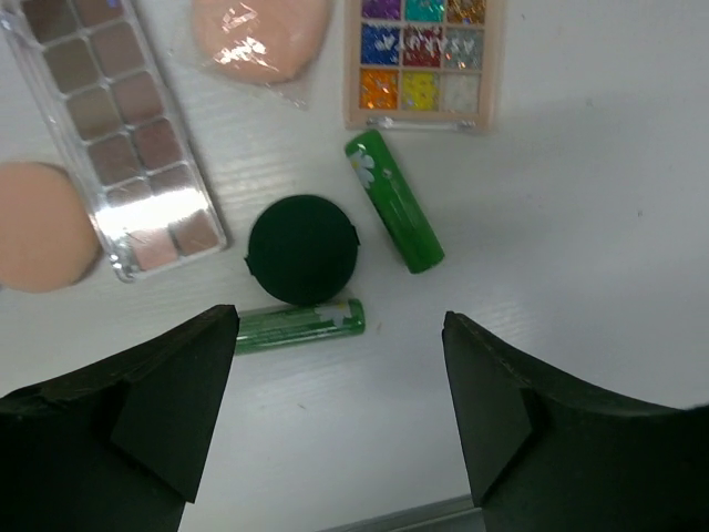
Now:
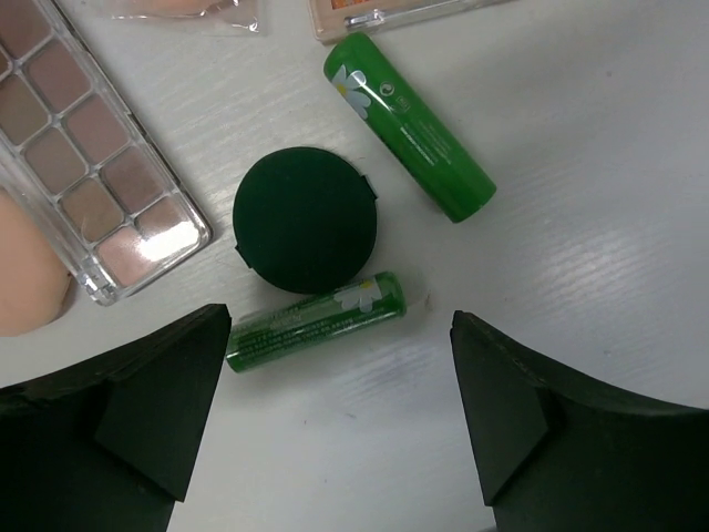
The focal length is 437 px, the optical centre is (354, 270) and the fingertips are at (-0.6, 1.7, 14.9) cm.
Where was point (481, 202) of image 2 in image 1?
[433, 263]
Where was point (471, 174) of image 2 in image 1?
[430, 242]
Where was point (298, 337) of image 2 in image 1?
[282, 335]
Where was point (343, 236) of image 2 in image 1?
[331, 267]
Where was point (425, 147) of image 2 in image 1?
[404, 218]
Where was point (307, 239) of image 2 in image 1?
[303, 263]
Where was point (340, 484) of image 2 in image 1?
[281, 462]
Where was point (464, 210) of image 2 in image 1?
[421, 266]
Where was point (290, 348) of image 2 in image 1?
[274, 343]
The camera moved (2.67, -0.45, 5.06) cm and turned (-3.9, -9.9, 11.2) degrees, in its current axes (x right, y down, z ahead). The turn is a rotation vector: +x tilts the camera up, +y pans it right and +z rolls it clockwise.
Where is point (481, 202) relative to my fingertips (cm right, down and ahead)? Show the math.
Same point in image 1: (433, 263)
Lens distortion: small
With the camera's turn undone = (433, 263) rotated by (3.9, 9.9, -11.2) degrees = (508, 209)
Disparity in x = 508 - 481 = 27 px
Pixels from centre = 508 - 354 = 154 px
Depth = (focal length * move right - pixels from centre * move ahead) / disparity = (437 * 2.67 - 154 * 5.06) / 27 = (1166.79 - 779.24) / 27 = 387.55 / 27 = 14.4 cm
Right of the camera = (x - centre x) * depth / focal length = (481 - 354) * 14.4 / 437 = 4.2 cm
Down from the camera = (y - centre y) * depth / focal length = (202 - 270) * 14.4 / 437 = -2.2 cm
Offset = (right, down, depth) - fingertips = (4.2, -2.2, 14.4) - (-0.6, 1.7, 14.9) = (4.8, -3.9, -0.5) cm
Between the fingers? no
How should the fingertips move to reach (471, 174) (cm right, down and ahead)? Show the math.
Same point in image 1: (430, 242)
Lens distortion: small
With the camera's turn undone = (430, 242) rotated by (3.9, 9.9, -11.2) degrees = (501, 187)
Disparity in x = 501 - 471 = 30 px
Pixels from centre = 501 - 354 = 147 px
Depth = (focal length * move right - pixels from centre * move ahead) / disparity = (437 * 2.67 - 147 * 5.06) / 30 = (1166.79 - 743.82) / 30 = 422.97 / 30 = 14.1 cm
Right of the camera = (x - centre x) * depth / focal length = (471 - 354) * 14.1 / 437 = 3.8 cm
Down from the camera = (y - centre y) * depth / focal length = (174 - 270) * 14.1 / 437 = -3.1 cm
Offset = (right, down, depth) - fingertips = (3.8, -3.1, 14.1) - (-0.6, 1.7, 14.9) = (4.4, -4.8, -0.8) cm
Between the fingers? no
